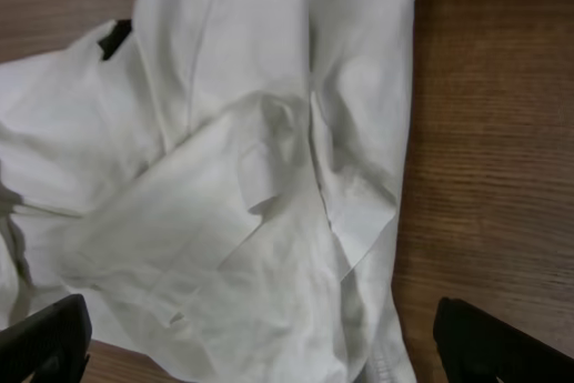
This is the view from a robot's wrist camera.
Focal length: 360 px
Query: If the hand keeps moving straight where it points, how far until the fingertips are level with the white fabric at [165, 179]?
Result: 10.1 cm.
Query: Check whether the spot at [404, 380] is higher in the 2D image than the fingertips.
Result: No.
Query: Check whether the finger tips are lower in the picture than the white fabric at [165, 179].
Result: Yes.
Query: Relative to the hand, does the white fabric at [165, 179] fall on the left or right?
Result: Left.
